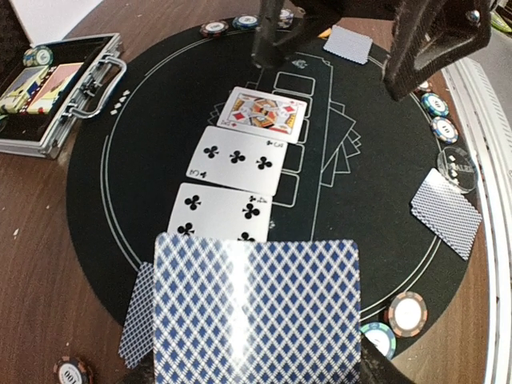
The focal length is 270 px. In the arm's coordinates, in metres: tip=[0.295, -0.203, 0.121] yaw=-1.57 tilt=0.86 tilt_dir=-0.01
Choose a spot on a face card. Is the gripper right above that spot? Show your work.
Face card: pixel (267, 115)
Going straight down, the gripper lands at: (266, 339)
Error right in the picture: about 0.002 m
Error up in the picture: about 0.207 m
Picture right, in the arm's axes = (cos(yaw), sin(yaw)) = (cos(-1.57), sin(-1.57)) = (0.001, -1.000)
Picture up, in the arm's axes = (-sin(yaw), cos(yaw)) = (1.000, 0.001)
Move = error right * picture right + error up * picture up = 0.002 * (0.001, -1.000) + 0.207 * (1.000, 0.001) = (0.207, -0.002) m
Goal = tip + move = (0.295, -0.203) + (0.207, -0.002) = (0.502, -0.205) m
Distance to move = sqrt(0.207^2 + (-0.002)^2) = 0.207 m
Lined up (within 0.02 m)? 0.207 >= 0.02, so no
